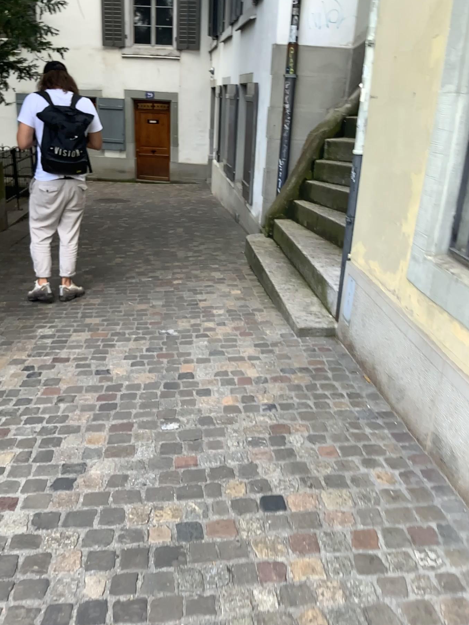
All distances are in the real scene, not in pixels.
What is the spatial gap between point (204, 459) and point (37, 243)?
112 inches

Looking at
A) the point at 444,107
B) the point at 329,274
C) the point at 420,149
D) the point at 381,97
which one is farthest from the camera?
the point at 329,274

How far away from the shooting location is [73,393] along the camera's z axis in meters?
2.89

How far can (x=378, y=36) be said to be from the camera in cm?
295

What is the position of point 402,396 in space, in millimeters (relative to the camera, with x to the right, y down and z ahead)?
(778, 390, 2593)

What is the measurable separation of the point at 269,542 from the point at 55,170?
3.19 m

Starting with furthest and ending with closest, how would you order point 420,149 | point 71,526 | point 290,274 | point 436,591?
point 290,274 > point 420,149 > point 71,526 > point 436,591

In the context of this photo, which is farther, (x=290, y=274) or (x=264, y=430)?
(x=290, y=274)

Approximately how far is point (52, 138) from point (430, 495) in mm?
3335

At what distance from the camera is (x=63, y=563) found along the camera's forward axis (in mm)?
1777

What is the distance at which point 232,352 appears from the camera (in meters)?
3.41

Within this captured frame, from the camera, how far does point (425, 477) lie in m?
2.18

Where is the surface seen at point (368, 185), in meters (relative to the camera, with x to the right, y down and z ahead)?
(0.76, -0.72, 3.15)

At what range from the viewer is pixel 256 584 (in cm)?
169

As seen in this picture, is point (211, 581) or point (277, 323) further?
point (277, 323)

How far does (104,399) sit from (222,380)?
63cm

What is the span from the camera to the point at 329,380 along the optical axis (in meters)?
3.03

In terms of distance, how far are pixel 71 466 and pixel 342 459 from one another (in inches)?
43.7

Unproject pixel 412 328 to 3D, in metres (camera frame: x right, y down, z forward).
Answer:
(0.80, 0.07, 2.50)

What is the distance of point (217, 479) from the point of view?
2188mm

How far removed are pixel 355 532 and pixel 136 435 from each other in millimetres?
1068

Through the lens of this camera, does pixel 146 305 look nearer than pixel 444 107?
No

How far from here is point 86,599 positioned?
1.64 meters
